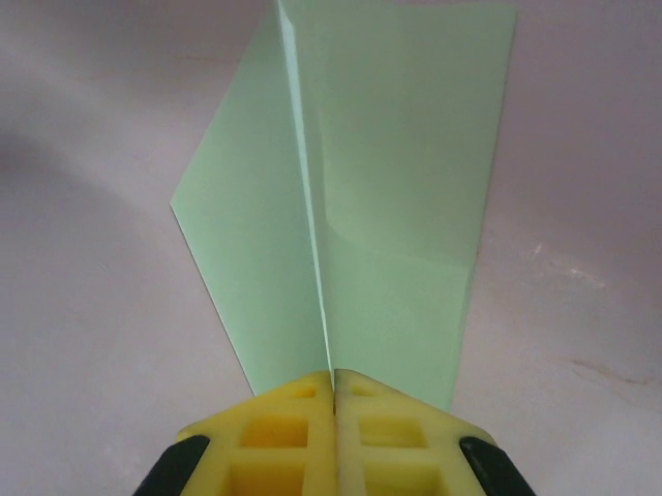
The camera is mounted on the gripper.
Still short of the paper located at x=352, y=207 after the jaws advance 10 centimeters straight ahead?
no
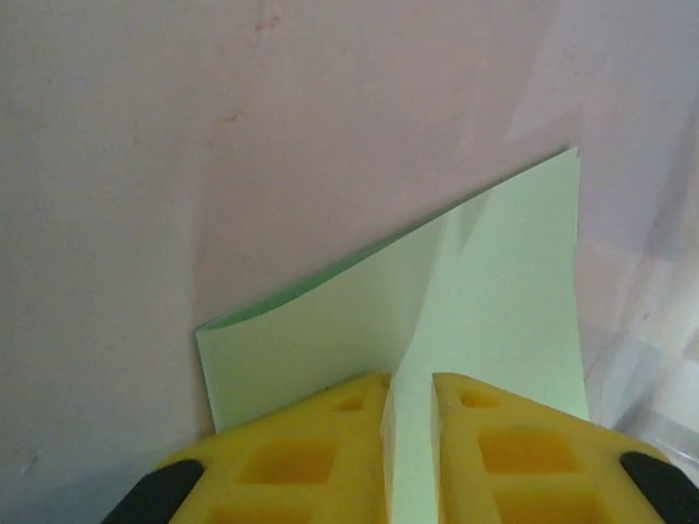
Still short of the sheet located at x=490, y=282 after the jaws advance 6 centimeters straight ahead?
no
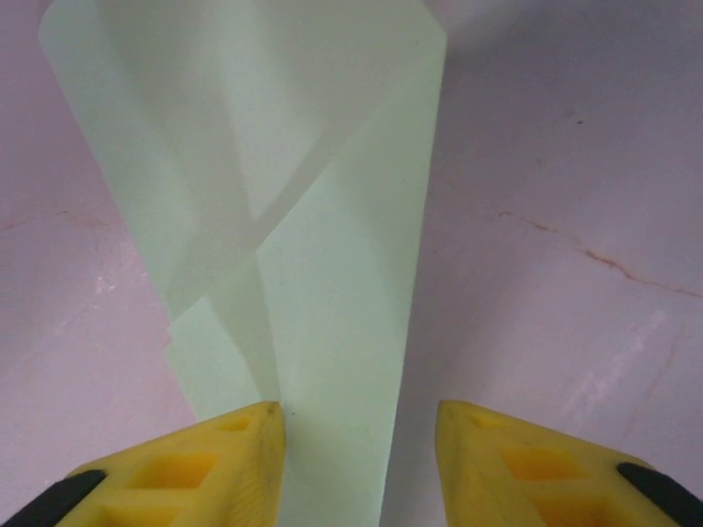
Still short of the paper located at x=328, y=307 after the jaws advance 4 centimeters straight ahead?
no
